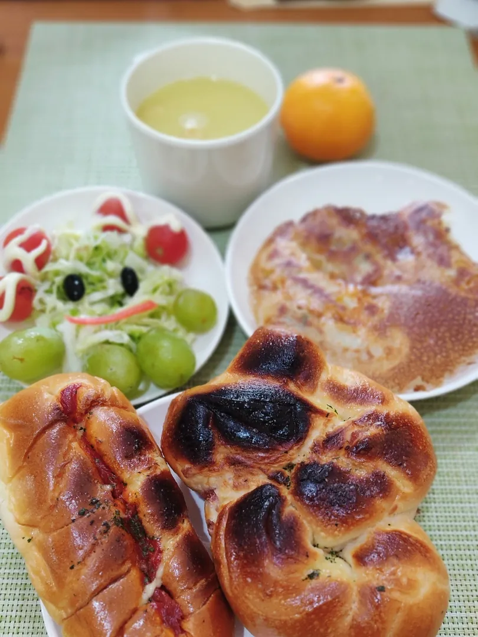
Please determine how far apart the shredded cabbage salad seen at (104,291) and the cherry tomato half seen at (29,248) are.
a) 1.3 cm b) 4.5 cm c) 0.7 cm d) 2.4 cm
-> b) 4.5 cm
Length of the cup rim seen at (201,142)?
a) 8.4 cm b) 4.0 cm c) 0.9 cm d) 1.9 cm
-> a) 8.4 cm
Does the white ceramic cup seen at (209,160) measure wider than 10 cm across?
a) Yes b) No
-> b) No
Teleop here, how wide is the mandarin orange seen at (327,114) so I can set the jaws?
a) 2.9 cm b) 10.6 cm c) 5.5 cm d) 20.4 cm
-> c) 5.5 cm
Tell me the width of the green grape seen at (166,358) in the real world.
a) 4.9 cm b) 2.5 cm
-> b) 2.5 cm
